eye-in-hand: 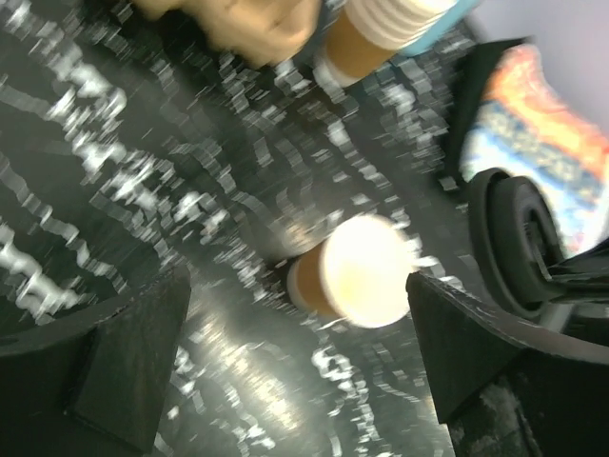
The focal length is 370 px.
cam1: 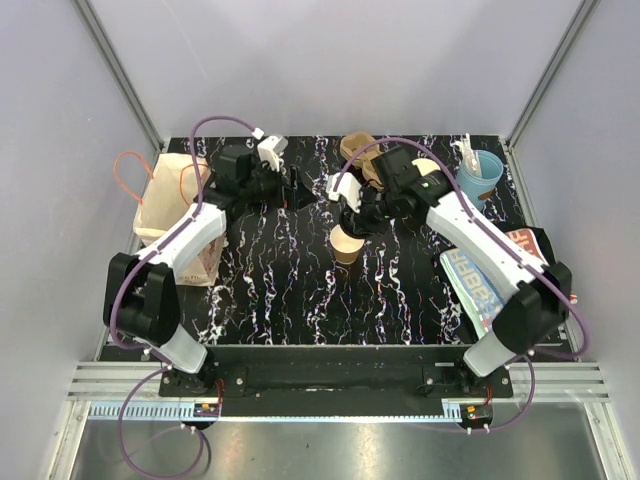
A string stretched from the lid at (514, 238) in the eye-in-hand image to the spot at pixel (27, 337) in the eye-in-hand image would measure 198 mm.
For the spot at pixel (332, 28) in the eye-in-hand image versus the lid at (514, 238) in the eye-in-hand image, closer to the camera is the lid at (514, 238) in the eye-in-hand image.
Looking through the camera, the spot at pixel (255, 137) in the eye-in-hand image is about 380 mm away.
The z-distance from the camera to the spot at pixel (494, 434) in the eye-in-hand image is 85 mm.
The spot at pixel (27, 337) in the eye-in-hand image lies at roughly 77 mm from the camera.
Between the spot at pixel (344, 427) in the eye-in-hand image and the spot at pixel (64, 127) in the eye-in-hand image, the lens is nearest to the spot at pixel (64, 127) in the eye-in-hand image.
